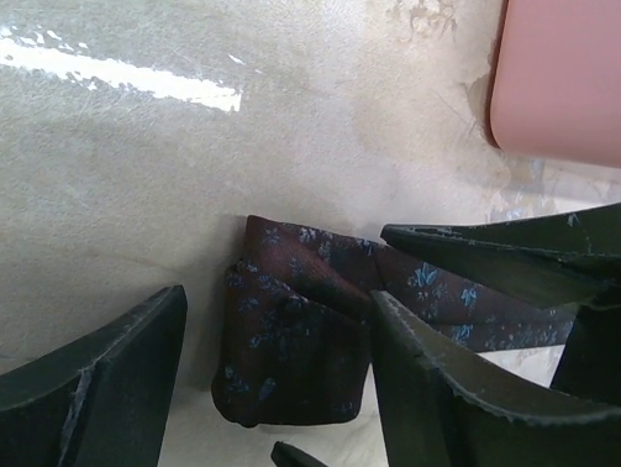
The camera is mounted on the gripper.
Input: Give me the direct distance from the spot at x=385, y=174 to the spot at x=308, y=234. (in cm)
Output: I'd say 5.3 centimetres.
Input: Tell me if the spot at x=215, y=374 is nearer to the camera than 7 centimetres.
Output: No
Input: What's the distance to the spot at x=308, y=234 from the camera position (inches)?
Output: Looks like 6.8 inches.
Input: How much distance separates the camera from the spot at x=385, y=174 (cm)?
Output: About 20.7 centimetres.
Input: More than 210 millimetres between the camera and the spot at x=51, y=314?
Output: No
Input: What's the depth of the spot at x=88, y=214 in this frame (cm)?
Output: 12.9 centimetres or so.
